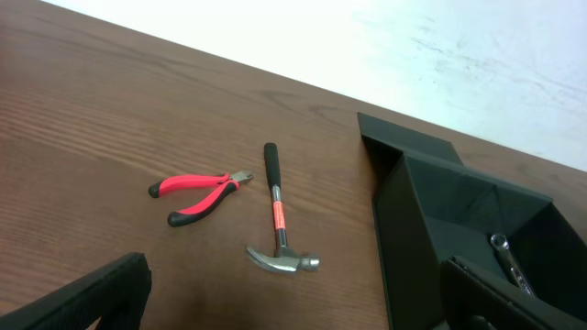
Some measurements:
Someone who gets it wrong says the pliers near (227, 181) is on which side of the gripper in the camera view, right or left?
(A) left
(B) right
B
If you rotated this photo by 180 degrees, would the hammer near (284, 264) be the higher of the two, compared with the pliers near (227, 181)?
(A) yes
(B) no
A
